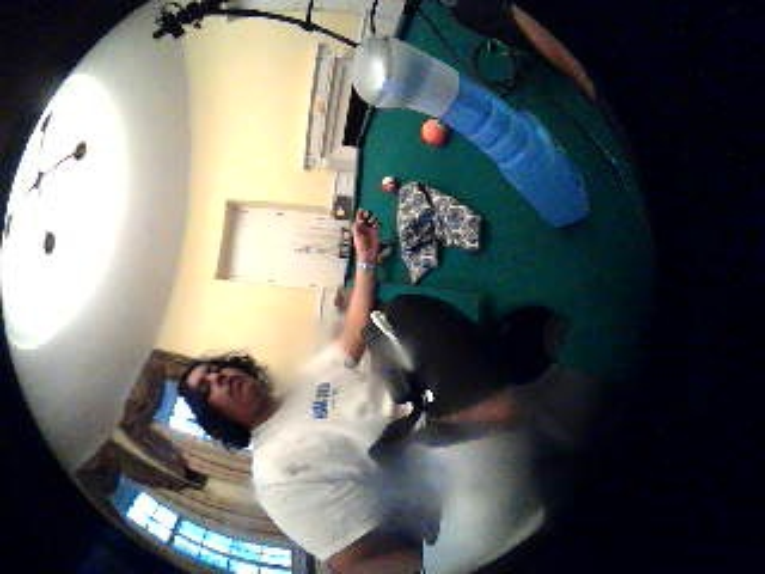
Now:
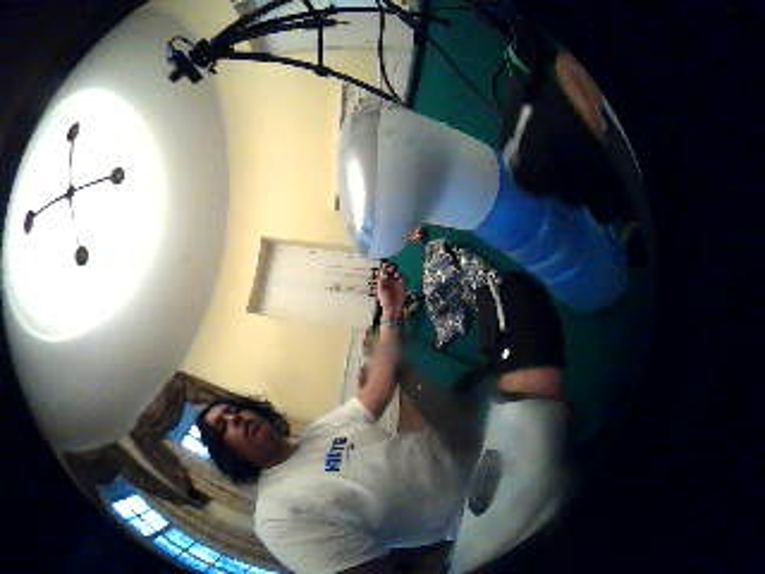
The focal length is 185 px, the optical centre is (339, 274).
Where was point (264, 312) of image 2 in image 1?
[232, 277]
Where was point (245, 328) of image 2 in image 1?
[215, 296]
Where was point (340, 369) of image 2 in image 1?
[313, 330]
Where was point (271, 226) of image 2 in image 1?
[235, 188]
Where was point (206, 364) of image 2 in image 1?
[181, 338]
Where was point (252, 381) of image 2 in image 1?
[228, 349]
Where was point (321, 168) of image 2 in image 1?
[290, 126]
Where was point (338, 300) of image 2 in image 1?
[307, 261]
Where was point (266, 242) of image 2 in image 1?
[231, 205]
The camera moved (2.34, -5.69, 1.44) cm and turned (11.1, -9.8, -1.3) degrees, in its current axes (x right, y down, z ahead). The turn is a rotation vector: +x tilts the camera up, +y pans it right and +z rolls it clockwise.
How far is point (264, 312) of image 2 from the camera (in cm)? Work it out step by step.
Same point in image 1: (232, 277)
Lens distortion: too large to triangulate
Depth ≈ 309.6 cm
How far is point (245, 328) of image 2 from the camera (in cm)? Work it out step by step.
Same point in image 1: (215, 296)
Lens distortion: too large to triangulate
Depth ≈ 290.5 cm
